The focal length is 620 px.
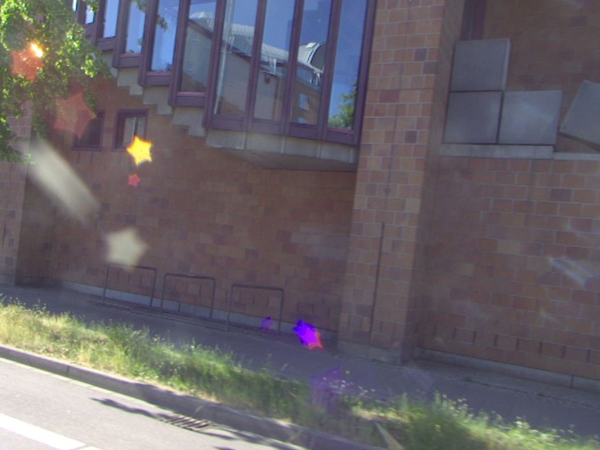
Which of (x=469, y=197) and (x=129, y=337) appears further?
(x=469, y=197)

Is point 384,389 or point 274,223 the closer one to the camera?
point 384,389

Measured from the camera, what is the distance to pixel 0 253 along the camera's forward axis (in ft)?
42.8

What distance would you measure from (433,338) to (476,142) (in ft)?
10.0

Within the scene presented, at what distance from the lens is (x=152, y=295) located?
476 inches

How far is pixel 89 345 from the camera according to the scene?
787 cm

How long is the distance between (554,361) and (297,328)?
13.3ft

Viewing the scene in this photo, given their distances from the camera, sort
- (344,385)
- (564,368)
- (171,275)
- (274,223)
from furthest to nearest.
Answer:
1. (171,275)
2. (274,223)
3. (564,368)
4. (344,385)

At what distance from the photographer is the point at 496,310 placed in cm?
1015

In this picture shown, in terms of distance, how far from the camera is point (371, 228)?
32.6 feet

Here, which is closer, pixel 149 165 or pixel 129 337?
pixel 129 337

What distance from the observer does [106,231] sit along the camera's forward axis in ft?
43.3

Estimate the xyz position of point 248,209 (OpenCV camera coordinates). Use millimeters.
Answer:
(-993, -271, 11914)

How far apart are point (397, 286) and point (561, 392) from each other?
8.46 ft

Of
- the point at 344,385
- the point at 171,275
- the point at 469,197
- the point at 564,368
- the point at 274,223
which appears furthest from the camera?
the point at 171,275

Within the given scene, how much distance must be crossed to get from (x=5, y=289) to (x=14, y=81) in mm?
5571

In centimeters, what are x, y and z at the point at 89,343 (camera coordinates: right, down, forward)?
(-278, 152, 788)

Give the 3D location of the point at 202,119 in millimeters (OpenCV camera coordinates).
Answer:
(-1580, -1630, 9971)

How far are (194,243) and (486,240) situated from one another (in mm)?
5356

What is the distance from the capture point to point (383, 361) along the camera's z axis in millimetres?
9683

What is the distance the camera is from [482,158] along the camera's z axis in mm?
10425

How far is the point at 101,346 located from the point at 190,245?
16.0 feet

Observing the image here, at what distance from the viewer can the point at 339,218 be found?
1121cm
